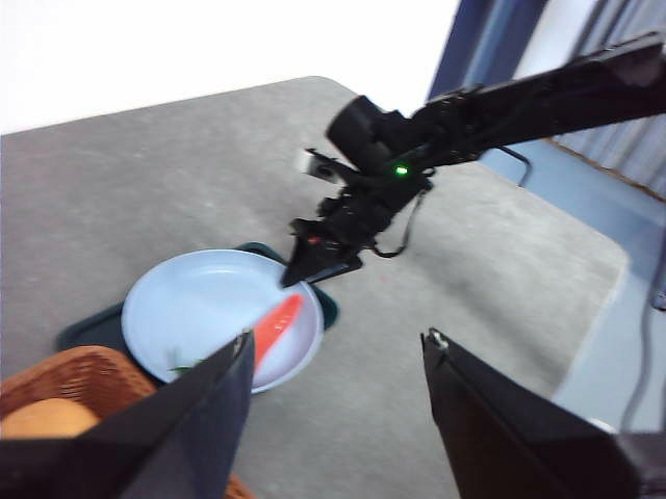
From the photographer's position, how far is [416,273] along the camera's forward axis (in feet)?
2.29

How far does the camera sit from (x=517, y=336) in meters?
0.65

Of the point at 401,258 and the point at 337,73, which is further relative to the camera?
the point at 337,73

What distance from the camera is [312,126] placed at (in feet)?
3.22

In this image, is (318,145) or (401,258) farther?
(318,145)

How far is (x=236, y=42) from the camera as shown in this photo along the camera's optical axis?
94.8cm

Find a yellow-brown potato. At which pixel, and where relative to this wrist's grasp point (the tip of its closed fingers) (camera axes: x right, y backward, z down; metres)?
(47, 419), offset (-0.212, -0.209, 0.096)

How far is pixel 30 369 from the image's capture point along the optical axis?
379 millimetres

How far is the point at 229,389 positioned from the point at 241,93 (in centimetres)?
100.4

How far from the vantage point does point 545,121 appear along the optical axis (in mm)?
390

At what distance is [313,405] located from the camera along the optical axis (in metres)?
0.49

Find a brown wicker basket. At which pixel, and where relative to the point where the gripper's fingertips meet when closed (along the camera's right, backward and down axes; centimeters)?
[73,375], offset (-22.4, -26.6, 7.9)

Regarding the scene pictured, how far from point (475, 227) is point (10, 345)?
685 millimetres

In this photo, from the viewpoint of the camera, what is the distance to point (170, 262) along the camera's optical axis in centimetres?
56.2

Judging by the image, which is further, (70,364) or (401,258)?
(401,258)

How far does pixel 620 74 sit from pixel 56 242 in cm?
60.6

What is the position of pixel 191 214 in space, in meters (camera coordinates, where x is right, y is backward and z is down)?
(-0.213, -0.677, -0.051)

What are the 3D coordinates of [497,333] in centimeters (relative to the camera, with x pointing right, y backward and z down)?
(21.3, -64.1, 11.3)

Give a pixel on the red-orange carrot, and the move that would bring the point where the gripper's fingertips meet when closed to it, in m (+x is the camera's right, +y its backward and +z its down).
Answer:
(276, 321), offset (-0.074, -0.410, 0.056)

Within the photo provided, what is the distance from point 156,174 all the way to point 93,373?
398mm
